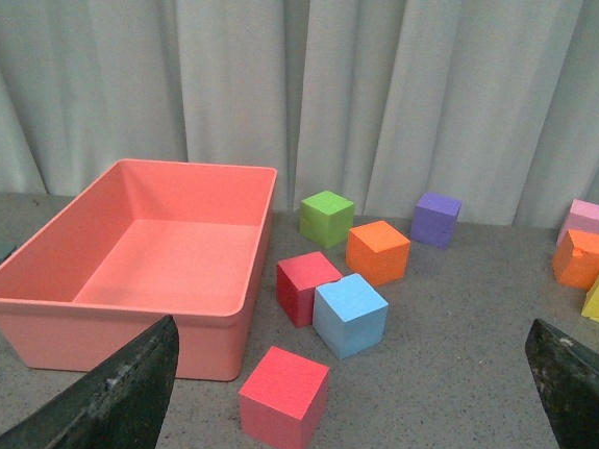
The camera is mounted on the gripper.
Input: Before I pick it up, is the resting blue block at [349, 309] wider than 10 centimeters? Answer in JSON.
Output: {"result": false}
